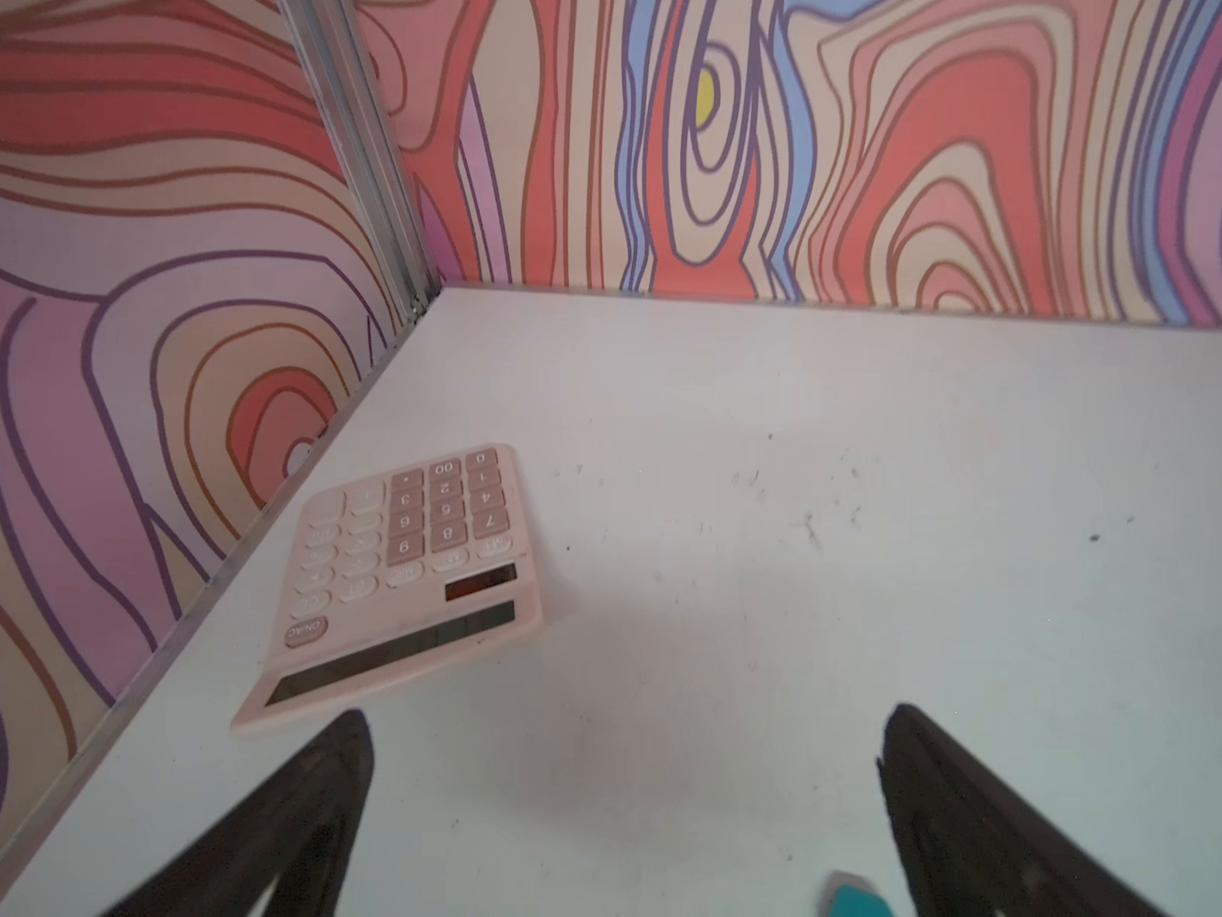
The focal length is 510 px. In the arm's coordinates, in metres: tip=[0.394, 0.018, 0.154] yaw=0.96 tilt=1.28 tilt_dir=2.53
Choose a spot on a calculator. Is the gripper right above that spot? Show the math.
Calculator: pixel (411, 565)
Going straight down, the gripper lands at: (621, 887)
Offset right in the picture ≈ -0.101 m
Offset up in the picture ≈ 0.113 m
Picture right, in the arm's axes = (cos(yaw), sin(yaw)) = (cos(0.96), sin(0.96)) = (0.574, 0.819)
Picture up, in the arm's axes = (-sin(yaw), cos(yaw)) = (-0.819, 0.574)
Move = offset right * picture right + offset up * picture up = -0.101 * (0.574, 0.819) + 0.113 * (-0.819, 0.574) = (-0.151, -0.018) m
New position = tip + move = (0.394, 0.018) + (-0.151, -0.018) = (0.243, 0.000) m
Distance to move = sqrt((-0.151)^2 + (-0.018)^2) = 0.152 m
Lined up (within 0.02 m)? 0.152 >= 0.02, so no
